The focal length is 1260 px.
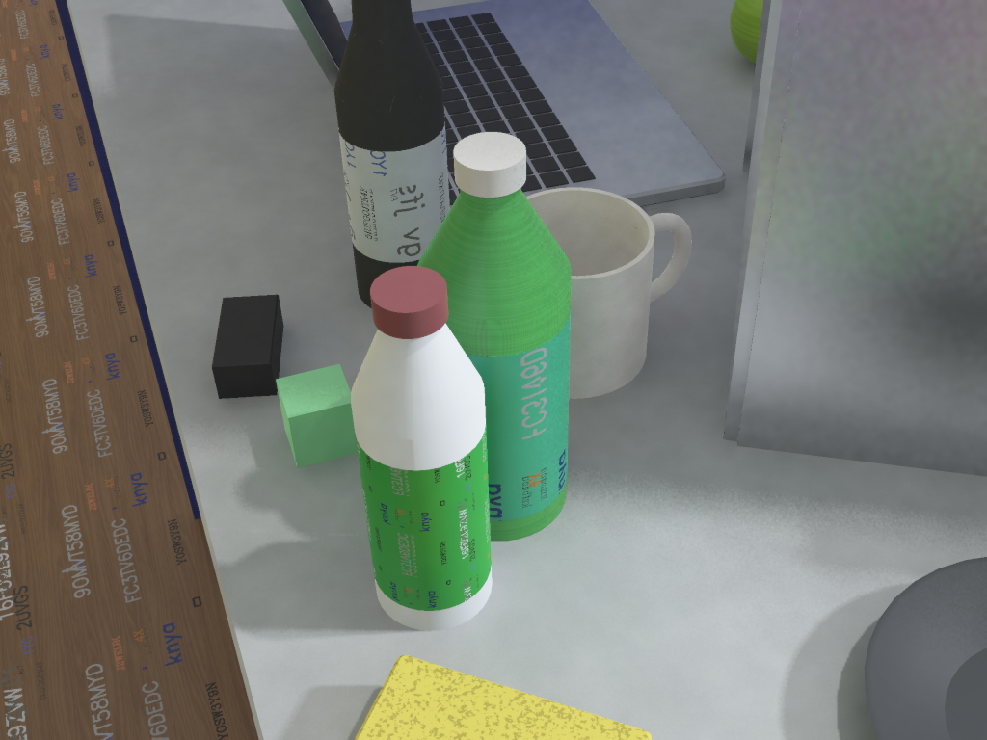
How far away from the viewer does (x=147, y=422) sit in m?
1.82

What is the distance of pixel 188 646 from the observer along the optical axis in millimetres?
1521

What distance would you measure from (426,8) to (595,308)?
0.51 meters

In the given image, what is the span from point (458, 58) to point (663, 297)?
31.8 cm

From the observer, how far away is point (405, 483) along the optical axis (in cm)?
52.4

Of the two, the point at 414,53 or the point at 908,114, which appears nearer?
the point at 908,114

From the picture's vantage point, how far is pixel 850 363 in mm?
624

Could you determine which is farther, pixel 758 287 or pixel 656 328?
pixel 656 328

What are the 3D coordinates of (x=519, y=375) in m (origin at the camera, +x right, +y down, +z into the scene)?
(0.011, 0.002, 0.558)

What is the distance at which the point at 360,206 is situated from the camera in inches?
28.41

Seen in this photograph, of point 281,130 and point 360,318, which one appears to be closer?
point 360,318

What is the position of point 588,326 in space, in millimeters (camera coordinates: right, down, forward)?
(51, -23, 672)

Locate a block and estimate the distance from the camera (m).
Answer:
(317,415), 0.652 m

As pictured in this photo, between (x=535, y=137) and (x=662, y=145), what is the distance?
0.09m

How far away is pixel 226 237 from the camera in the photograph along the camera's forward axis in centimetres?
83.2

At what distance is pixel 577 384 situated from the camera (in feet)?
2.29

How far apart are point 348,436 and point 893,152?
0.31m

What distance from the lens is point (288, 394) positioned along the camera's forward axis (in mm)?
660
